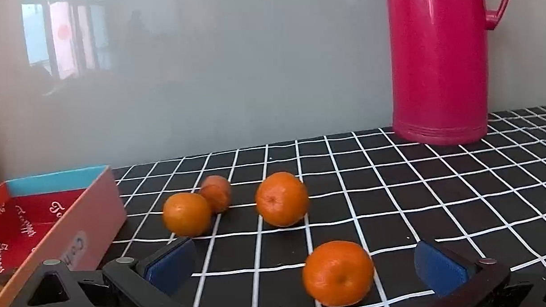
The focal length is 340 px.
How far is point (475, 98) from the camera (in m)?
0.37
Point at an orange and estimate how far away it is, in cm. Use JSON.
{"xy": [337, 274], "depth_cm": 17.2}
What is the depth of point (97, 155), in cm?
46.6
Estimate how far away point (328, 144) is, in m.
0.43
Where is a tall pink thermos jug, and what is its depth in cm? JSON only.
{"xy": [439, 17], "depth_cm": 33.9}
